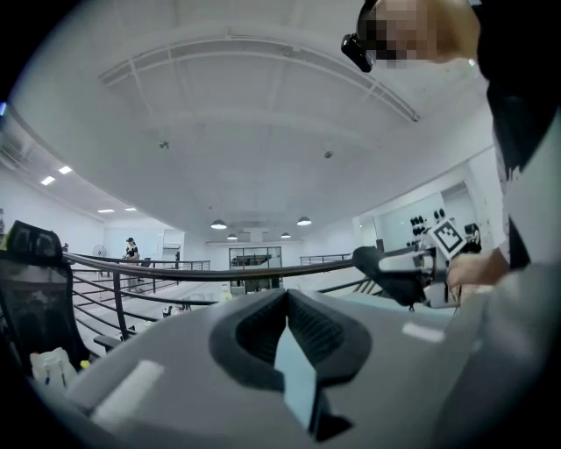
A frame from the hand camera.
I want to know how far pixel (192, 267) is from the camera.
roughly 511.5cm
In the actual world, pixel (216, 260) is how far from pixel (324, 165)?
roughly 688.0cm
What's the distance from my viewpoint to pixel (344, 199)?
roughly 441.2cm
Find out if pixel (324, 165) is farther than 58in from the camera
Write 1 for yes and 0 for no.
1
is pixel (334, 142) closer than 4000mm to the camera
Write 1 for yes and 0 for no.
1
